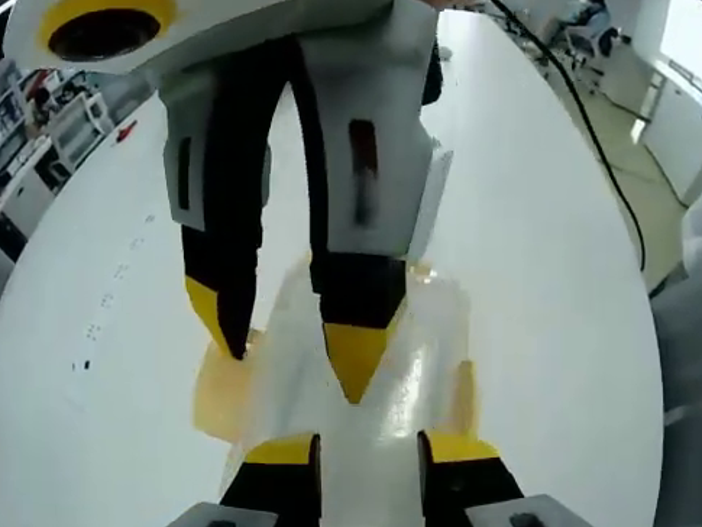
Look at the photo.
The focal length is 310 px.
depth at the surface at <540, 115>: 0.404 meters
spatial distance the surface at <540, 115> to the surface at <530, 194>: 0.238 meters
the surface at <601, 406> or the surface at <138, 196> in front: the surface at <601, 406>
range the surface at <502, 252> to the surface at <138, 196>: 0.515 meters
